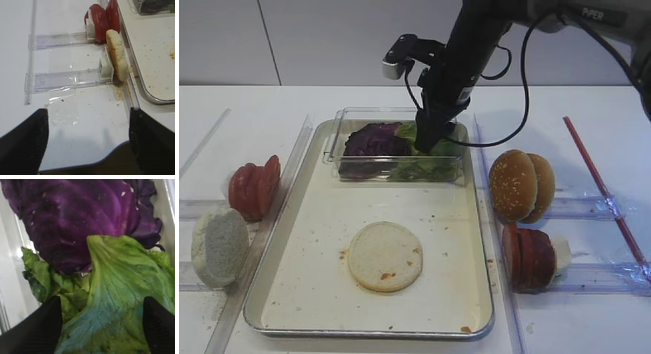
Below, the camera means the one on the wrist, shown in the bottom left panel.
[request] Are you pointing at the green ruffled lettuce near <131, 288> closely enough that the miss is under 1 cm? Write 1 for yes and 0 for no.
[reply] 0
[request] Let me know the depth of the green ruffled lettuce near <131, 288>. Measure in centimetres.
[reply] 13.6 cm
